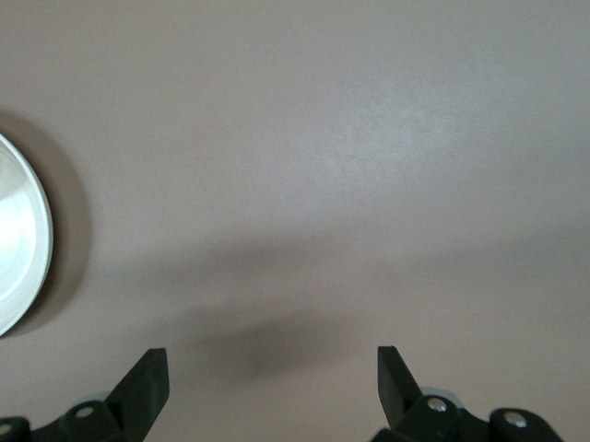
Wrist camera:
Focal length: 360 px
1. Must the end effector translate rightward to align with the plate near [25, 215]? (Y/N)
N.
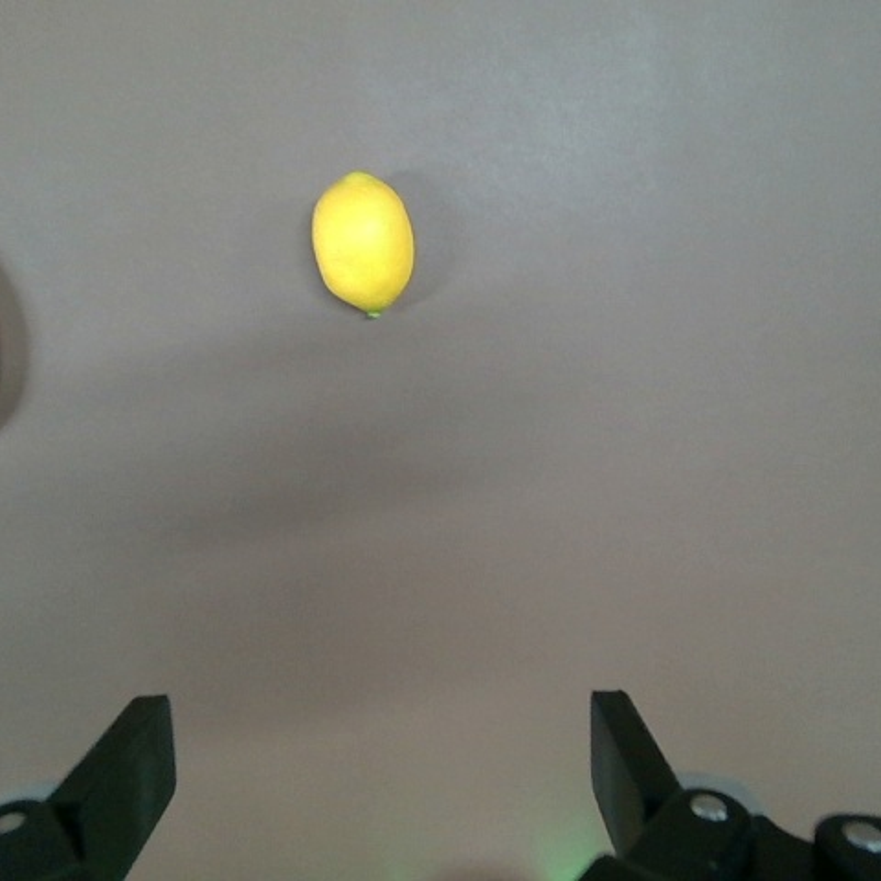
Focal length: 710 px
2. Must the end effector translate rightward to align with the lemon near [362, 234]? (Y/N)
N.
